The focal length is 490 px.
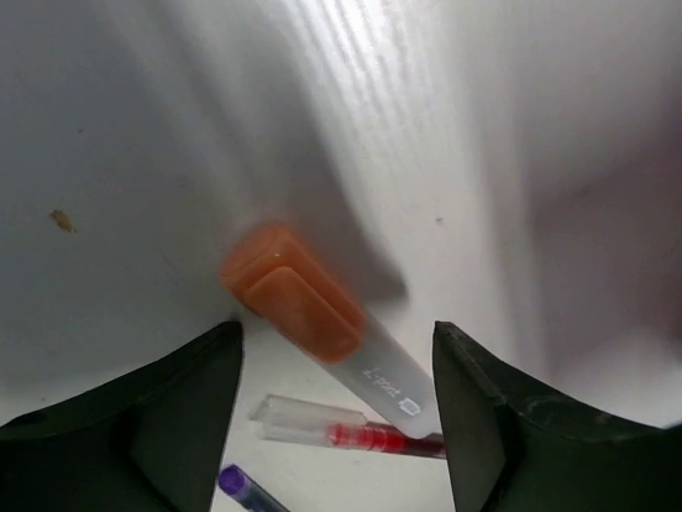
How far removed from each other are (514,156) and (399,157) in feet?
0.123

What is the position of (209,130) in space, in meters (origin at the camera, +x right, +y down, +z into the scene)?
(-0.031, -0.029, 0.115)

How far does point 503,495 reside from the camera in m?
0.075

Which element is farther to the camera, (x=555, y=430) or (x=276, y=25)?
(x=276, y=25)

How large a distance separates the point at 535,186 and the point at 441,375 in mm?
69

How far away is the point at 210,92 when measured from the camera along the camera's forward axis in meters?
0.110

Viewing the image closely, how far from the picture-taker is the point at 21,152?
106mm

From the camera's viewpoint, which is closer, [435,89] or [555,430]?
[555,430]

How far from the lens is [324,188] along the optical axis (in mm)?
132

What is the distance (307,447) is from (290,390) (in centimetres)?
3.7

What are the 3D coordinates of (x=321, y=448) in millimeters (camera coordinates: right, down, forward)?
(-8, 80, 199)

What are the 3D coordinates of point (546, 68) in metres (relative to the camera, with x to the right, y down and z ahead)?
(0.056, -0.051, 0.131)

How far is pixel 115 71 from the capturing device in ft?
0.336

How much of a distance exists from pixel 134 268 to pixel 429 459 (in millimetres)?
171

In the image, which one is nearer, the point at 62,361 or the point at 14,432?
the point at 14,432

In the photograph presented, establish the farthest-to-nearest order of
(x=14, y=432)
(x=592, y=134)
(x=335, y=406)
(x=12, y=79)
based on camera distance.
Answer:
(x=335, y=406), (x=592, y=134), (x=12, y=79), (x=14, y=432)

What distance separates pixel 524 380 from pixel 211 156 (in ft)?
0.283

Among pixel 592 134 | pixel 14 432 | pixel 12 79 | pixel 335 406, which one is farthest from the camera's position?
pixel 335 406

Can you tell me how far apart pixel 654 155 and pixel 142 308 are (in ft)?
0.557

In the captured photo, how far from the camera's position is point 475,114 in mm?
133

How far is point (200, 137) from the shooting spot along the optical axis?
0.378ft

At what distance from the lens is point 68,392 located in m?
0.145

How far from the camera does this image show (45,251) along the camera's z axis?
11.9 cm
